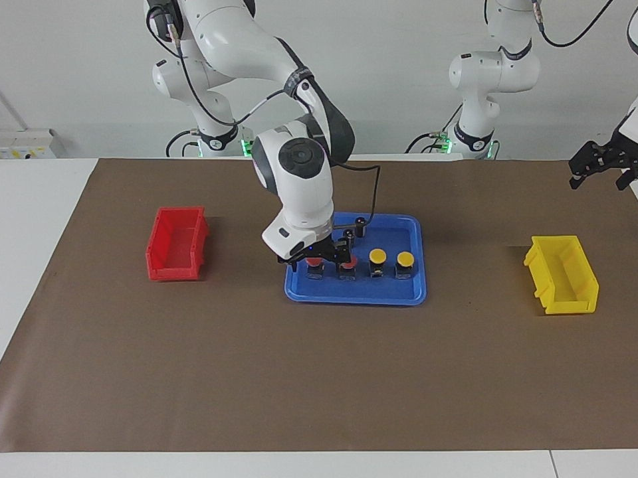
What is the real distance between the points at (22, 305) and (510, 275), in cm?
116.1
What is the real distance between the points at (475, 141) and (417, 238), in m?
0.458
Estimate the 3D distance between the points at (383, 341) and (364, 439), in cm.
20.7
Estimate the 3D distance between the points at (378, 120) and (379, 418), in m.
1.425
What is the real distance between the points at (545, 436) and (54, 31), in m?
1.998
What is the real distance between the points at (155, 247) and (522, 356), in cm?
87.8
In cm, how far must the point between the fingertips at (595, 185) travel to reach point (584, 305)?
31.3
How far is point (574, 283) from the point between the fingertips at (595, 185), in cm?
31.6
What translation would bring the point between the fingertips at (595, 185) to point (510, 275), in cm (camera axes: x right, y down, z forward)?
-6.3, 19.1, 24.5
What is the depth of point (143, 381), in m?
0.851
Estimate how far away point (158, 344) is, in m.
0.899
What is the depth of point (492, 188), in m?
1.181
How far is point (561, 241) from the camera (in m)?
1.010
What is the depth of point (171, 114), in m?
1.837
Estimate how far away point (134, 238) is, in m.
1.057
